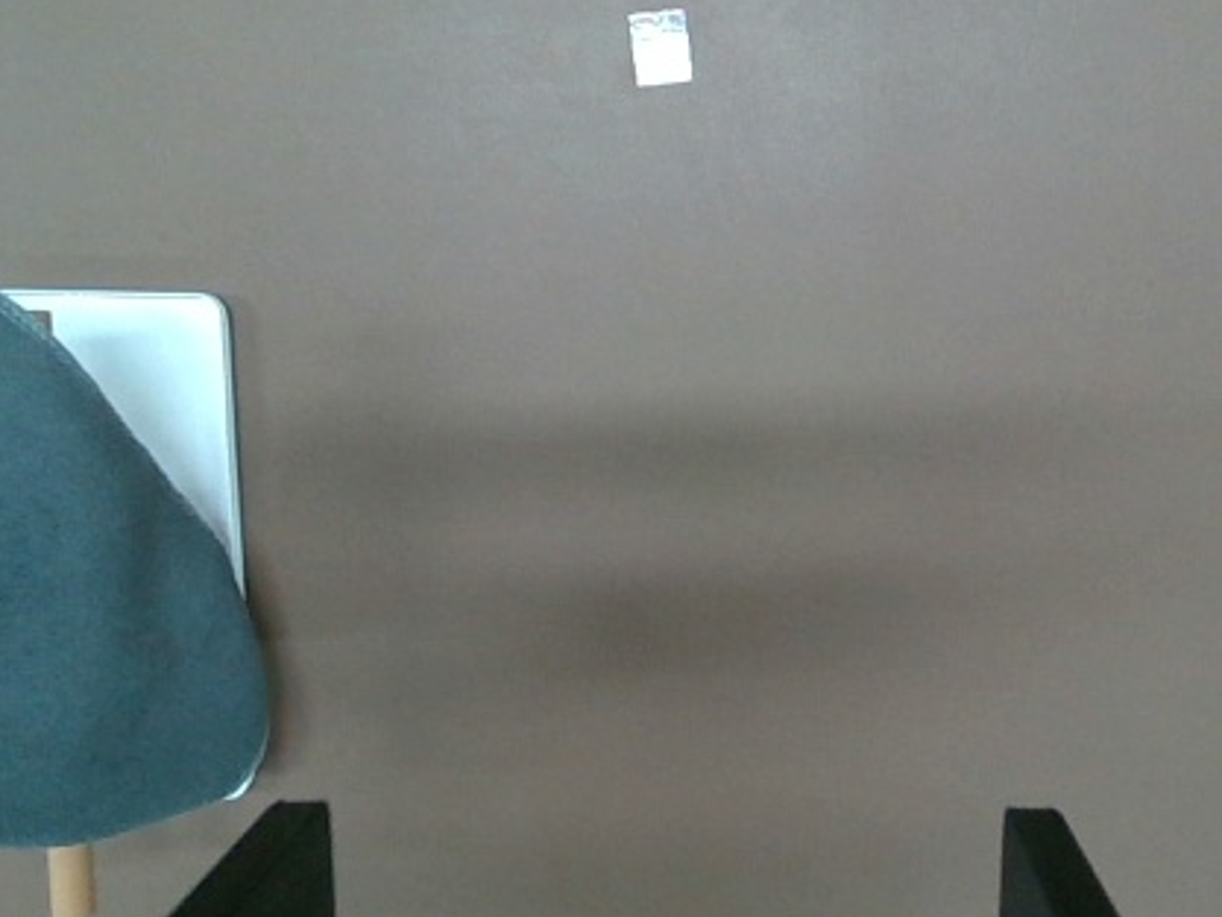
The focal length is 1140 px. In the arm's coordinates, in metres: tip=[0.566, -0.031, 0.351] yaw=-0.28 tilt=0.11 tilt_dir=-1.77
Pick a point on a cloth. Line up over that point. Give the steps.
Cloth: at (30, 561)
Spot straight below the gripper: (715, 381)
Offset right in the image ~ -0.248 m
Offset up in the image ~ -0.041 m
Image right, in the arm's axes = (cos(yaw), sin(yaw)) = (cos(-0.28), sin(-0.28)) = (0.961, -0.276)
Image up, in the arm's axes = (-sin(yaw), cos(yaw)) = (0.276, 0.961)
Move = offset right * image right + offset up * image up = -0.248 * (0.961, -0.276) + (-0.041) * (0.276, 0.961) = (-0.250, 0.029) m
Goal = tip + move = (0.566, -0.031) + (-0.250, 0.029) = (0.316, -0.002) m
Distance to move = sqrt((-0.250)**2 + 0.029**2) = 0.252 m
Lined up before the move (within 0.02 m)? 0.252 >= 0.02, so no
